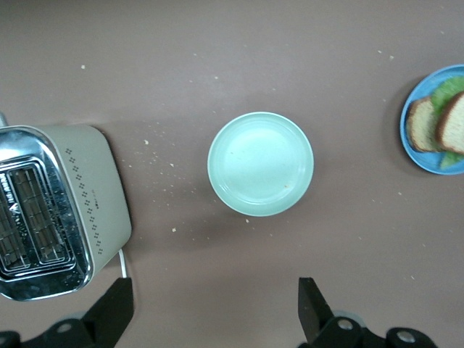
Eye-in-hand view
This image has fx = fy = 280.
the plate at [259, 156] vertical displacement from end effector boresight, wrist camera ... 0.069 m up
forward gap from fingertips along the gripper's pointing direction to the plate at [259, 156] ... 0.387 m
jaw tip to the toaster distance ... 0.313 m
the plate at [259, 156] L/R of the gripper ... right
